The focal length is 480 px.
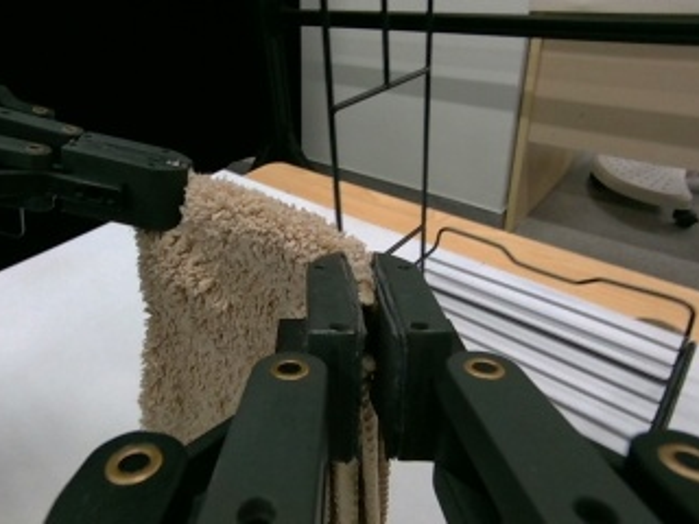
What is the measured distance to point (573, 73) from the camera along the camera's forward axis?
129.5 centimetres

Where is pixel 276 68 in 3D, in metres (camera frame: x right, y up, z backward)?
(-0.237, 0.624, -1.515)

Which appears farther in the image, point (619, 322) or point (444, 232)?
point (444, 232)

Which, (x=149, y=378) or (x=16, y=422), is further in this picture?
(x=16, y=422)

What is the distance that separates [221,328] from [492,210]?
61.02 inches

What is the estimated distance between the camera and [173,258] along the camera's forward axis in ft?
0.526

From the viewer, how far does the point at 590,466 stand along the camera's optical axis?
0.173ft

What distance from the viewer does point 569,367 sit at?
1.165 ft

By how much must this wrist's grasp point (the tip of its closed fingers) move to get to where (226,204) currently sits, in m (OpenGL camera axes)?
(-0.042, 0.025, -0.041)

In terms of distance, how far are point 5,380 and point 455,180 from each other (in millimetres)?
1472

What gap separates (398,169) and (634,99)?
2.449 ft

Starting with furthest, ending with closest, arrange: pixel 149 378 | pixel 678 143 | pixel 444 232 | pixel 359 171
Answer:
pixel 359 171 > pixel 678 143 > pixel 444 232 > pixel 149 378

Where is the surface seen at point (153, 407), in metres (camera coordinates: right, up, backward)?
(-0.073, -0.054, -0.173)

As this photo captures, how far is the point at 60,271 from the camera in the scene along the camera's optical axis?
1.611 feet

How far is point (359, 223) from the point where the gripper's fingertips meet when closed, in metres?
0.432

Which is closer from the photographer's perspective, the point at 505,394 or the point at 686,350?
the point at 505,394

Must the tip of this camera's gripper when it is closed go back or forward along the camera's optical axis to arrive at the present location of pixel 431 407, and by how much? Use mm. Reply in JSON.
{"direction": "back", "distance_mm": 34}

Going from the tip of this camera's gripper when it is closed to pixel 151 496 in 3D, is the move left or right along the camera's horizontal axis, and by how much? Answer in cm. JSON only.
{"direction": "left", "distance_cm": 2.2}

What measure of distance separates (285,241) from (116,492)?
84mm

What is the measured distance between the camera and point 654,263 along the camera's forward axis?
4.741ft

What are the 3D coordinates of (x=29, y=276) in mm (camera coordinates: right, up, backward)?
(-346, -15, -489)

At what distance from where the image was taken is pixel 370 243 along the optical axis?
0.505 metres

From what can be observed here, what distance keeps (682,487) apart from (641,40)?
104.8 centimetres

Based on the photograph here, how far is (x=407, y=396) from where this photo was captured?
7.8 centimetres

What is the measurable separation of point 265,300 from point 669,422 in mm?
303

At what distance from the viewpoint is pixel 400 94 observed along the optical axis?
1.602 meters

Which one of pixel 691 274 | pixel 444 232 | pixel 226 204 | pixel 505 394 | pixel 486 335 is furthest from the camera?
pixel 691 274
